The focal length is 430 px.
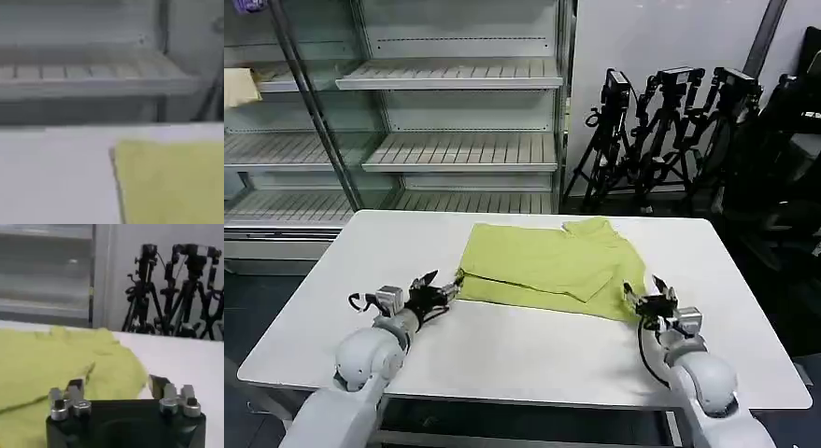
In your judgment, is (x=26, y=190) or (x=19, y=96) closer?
(x=26, y=190)

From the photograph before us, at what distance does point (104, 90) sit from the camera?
3.133ft

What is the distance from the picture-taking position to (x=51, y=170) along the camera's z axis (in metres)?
0.406

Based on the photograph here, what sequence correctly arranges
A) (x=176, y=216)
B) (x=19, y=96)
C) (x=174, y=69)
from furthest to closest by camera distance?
(x=174, y=69), (x=19, y=96), (x=176, y=216)

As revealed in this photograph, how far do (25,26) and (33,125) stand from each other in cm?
28.9

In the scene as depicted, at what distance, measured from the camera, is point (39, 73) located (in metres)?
1.001

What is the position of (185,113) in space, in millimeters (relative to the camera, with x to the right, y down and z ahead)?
(245, 8, 1422)

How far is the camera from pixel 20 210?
0.337 m

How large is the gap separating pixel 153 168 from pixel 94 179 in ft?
0.193

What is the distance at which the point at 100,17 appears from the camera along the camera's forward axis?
1288mm

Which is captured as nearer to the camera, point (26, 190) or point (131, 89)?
point (26, 190)

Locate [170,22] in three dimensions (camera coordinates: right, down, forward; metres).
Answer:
(0.167, -0.252, 1.249)

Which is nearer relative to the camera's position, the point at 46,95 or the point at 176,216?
the point at 176,216

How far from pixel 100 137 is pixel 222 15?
53.0cm

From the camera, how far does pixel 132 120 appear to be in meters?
1.365

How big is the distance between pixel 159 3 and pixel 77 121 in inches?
16.95

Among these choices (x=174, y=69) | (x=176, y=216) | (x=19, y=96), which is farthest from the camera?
(x=174, y=69)

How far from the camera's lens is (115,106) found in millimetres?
1344

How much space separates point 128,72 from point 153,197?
718 mm

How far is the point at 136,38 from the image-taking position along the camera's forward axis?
132.3cm

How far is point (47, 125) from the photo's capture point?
132.5cm

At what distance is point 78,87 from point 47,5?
0.409 m

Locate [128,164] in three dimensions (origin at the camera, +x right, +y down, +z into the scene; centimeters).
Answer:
(1.6, 5.2, 41.7)
